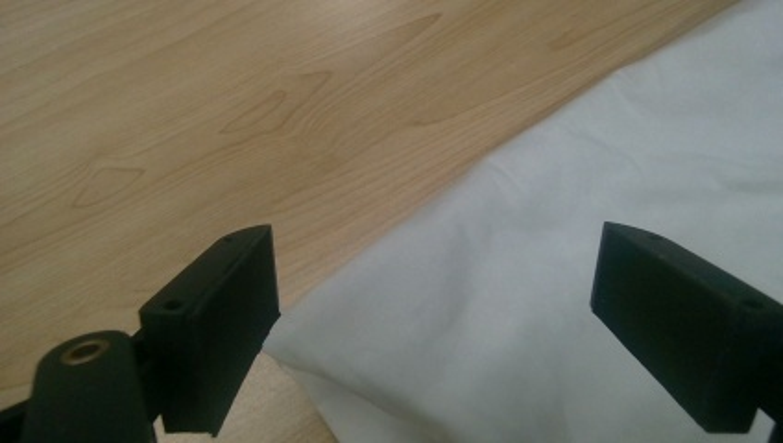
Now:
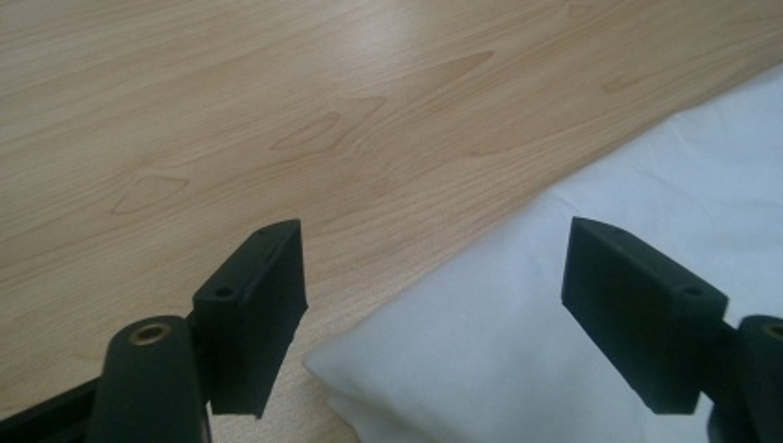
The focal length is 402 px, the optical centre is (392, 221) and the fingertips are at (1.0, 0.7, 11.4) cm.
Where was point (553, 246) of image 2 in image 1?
[482, 216]
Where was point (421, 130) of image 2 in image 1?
[367, 102]
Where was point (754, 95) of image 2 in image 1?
[693, 46]
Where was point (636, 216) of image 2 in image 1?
[568, 179]
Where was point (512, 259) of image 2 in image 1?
[440, 231]
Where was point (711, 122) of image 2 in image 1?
[650, 78]
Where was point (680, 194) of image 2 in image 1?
[614, 153]
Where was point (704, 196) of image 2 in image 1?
[638, 153]
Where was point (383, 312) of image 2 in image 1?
[326, 284]
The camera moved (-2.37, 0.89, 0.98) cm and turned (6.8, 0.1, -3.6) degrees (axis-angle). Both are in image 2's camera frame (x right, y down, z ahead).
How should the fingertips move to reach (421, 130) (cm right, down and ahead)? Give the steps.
In image 1: (367, 102)
Lens distortion: small
Without the rotation = (367, 102) rotated by (-6.8, -0.1, 3.6) degrees = (373, 151)
Disparity in x = 373 - 421 = -48 px
Pixels from centre = 373 - 392 = -19 px
Depth = (focal length * move right - pixels from centre * move ahead) / disparity = (402 * (-2.37) - (-19) * 0.98) / (-48) = (-952.74 - (-18.62)) / (-48) = -934.12 / (-48) = 19.5 cm
Right of the camera = (x - centre x) * depth / focal length = (421 - 392) * 19.5 / 402 = 1.4 cm
Down from the camera = (y - centre y) * depth / focal length = (130 - 221) * 19.5 / 402 = -4.4 cm
From the fingertips = (right, down, depth) - fingertips = (1.4, -4.4, 19.5) - (1.0, 0.7, 11.4) = (0.4, -5.1, 8.1) cm
Between the fingers? no
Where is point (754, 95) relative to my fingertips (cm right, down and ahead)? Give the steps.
In image 1: (693, 46)
Lens distortion: small
Without the rotation = (693, 46) rotated by (-6.8, -0.1, 3.6) degrees = (688, 118)
Disparity in x = 688 - 754 = -66 px
Pixels from centre = 688 - 392 = 296 px
Depth = (focal length * move right - pixels from centre * move ahead) / disparity = (402 * (-2.37) - 296 * 0.98) / (-66) = (-952.74 - 290.08) / (-66) = -1242.82 / (-66) = 18.8 cm
Right of the camera: about 17.1 cm
Down from the camera: about -6.0 cm
From the fingertips = (right, down, depth) - fingertips = (17.1, -6.0, 18.8) - (1.0, 0.7, 11.4) = (16.1, -6.7, 7.4) cm
Between the fingers? no
